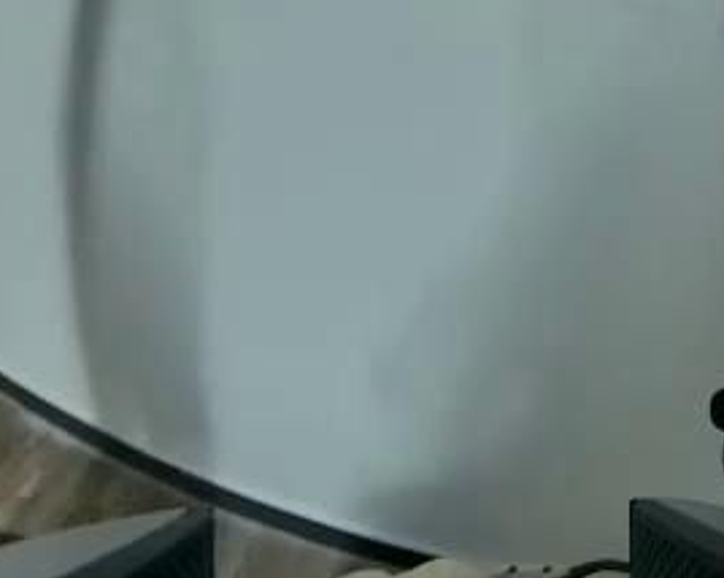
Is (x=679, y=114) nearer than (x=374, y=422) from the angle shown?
Yes

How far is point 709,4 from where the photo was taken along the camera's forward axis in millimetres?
230

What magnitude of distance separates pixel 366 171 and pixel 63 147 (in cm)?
37.2

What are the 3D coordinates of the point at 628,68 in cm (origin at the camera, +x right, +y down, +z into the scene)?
(21.5, -19.0, 27.4)

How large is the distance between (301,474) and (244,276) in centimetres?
31.7

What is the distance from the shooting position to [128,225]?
0.454 meters

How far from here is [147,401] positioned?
0.582 m

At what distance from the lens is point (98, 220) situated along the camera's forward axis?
462 mm

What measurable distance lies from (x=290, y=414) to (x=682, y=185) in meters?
0.517

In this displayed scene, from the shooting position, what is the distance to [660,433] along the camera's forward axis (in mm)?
413

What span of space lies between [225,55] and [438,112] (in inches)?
8.08

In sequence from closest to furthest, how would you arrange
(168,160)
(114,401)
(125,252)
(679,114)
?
1. (679,114)
2. (168,160)
3. (125,252)
4. (114,401)

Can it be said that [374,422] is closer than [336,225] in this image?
No

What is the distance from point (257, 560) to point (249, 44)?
720 mm

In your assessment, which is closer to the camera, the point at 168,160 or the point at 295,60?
the point at 295,60

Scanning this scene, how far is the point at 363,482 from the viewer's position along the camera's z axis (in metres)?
0.551

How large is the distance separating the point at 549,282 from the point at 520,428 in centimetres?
19.9

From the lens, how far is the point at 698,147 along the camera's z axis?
27.9cm

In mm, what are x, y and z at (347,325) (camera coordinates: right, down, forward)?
(-17, 40, 442)

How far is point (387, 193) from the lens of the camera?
371 mm

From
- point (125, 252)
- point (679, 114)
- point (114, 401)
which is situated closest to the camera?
point (679, 114)

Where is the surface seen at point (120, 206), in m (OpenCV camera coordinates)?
(-0.282, -0.097, 0.446)

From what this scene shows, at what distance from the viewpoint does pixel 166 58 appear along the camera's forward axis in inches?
14.31
